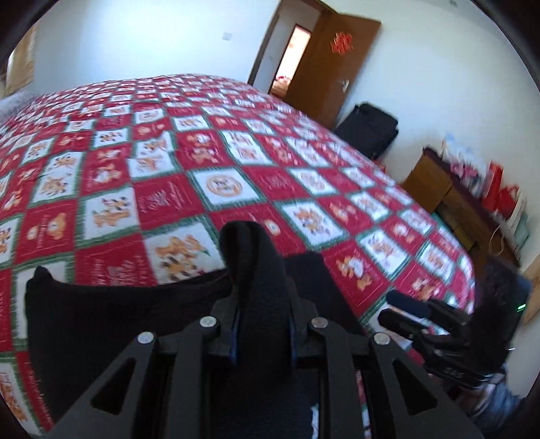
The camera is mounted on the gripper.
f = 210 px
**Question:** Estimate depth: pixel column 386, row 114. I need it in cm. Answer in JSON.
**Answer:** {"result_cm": 163.0}

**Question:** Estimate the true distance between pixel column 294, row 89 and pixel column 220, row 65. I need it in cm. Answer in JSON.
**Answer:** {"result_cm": 118.3}

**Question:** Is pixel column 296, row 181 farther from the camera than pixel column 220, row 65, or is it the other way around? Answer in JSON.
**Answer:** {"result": "pixel column 220, row 65"}

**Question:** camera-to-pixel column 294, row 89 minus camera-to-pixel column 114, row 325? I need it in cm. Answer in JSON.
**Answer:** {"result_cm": 228.7}

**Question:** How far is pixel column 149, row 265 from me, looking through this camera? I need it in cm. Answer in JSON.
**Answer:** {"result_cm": 18.2}

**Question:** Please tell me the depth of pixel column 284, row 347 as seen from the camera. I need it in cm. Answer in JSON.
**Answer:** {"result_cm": 8.0}

